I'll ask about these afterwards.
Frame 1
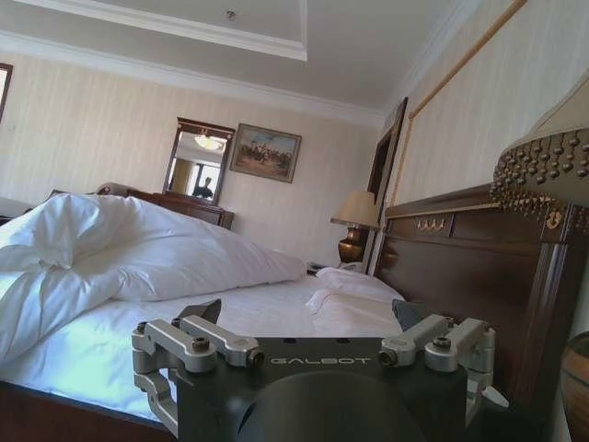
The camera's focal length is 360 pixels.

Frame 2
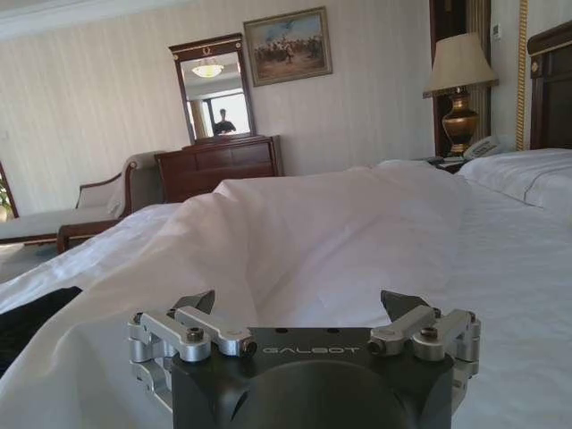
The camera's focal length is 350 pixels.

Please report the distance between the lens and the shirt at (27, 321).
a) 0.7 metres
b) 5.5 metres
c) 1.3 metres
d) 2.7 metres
a
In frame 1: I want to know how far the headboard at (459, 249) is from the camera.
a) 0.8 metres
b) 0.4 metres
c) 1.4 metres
c
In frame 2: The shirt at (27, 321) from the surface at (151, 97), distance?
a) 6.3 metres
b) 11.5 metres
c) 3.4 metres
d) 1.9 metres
c
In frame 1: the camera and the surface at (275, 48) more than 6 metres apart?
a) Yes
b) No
b
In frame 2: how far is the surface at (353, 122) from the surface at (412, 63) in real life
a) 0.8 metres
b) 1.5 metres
a
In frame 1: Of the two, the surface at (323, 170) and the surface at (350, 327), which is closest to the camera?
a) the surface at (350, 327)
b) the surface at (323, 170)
a
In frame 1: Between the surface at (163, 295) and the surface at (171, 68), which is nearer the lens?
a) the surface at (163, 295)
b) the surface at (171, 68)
a
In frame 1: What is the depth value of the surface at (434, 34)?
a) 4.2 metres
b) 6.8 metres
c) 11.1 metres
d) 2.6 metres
d
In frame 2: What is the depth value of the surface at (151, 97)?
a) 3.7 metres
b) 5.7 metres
a
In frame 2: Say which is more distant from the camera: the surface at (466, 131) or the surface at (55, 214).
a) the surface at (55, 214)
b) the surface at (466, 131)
a
